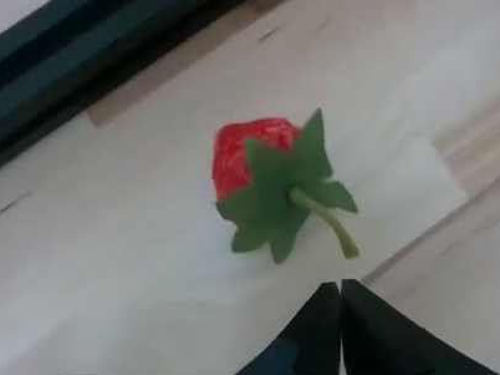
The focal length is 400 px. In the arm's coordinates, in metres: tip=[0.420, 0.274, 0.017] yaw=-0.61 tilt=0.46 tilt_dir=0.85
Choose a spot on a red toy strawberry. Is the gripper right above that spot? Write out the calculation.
Red toy strawberry: pixel (273, 168)
Going straight down, the gripper lands at: (329, 295)
Gap right in the image ≈ -0.017 m
Gap up in the image ≈ 0.032 m
Image right, in the arm's axes = (cos(yaw), sin(yaw)) = (cos(-0.61), sin(-0.61)) = (0.820, -0.573)
Image up, in the arm's axes = (-sin(yaw), cos(yaw)) = (0.573, 0.820)
Move = gap right × image right + gap up × image up = -0.017 × (0.820, -0.573) + 0.032 × (0.573, 0.820) = (0.004, 0.036) m
New position = tip + move = (0.420, 0.274) + (0.004, 0.036) = (0.424, 0.310) m
Distance to move = √(0.004² + 0.036²) = 0.036 m
Lined up (within 0.02 m)? 0.036 ≥ 0.02, so no
